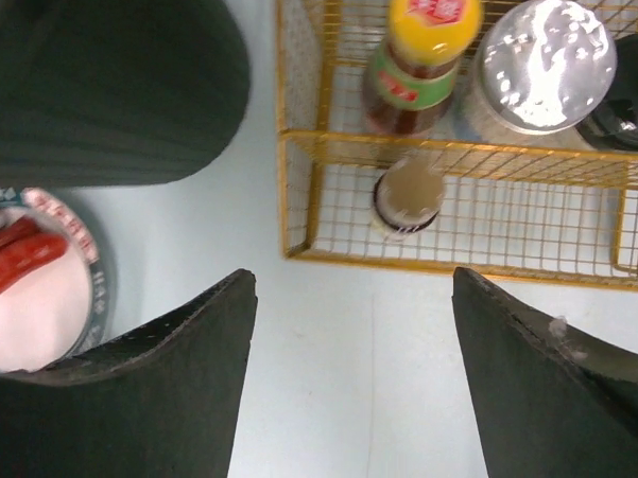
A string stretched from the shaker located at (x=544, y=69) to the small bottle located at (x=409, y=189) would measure 7.8 cm.
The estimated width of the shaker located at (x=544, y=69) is 5.8 cm.
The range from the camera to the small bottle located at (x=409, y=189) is 19.6 cm.
